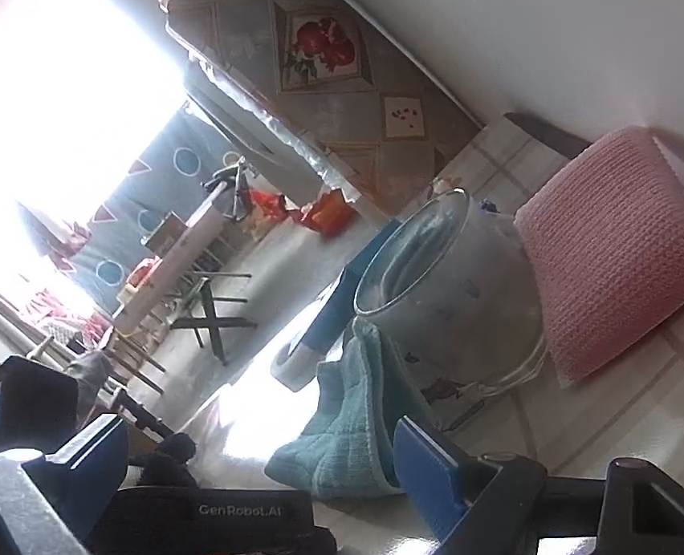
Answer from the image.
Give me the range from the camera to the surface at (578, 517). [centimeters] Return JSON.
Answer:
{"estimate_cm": 8.6}
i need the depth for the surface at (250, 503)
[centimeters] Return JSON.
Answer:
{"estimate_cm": 22.8}
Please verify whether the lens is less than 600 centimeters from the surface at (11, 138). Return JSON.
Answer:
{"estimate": true}
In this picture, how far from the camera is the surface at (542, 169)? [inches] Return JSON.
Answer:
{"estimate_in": 15.4}
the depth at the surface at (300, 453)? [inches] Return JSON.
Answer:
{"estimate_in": 13.7}
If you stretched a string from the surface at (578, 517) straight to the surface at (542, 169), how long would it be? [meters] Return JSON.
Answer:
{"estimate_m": 0.338}
